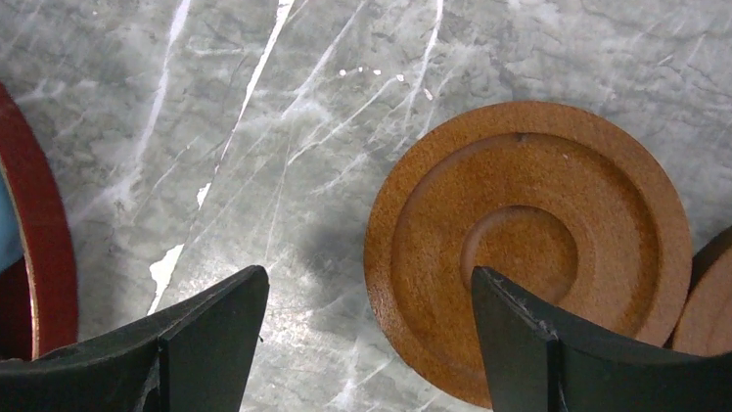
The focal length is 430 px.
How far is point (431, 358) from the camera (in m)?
0.155
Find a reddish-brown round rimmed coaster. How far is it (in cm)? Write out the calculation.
Position in the image: (527, 192)
Edge pixels: (370, 297), (673, 189)
Size in pixels = sqrt((673 - 370)^2 + (297 - 189)^2) = 322 px
Physical size ≈ 10.7 cm
Depth = focal length * physical size / size in pixels = 430 * 10.7 / 322 = 14.3 cm
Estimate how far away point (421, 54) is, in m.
0.155
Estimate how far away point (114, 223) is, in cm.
18.2
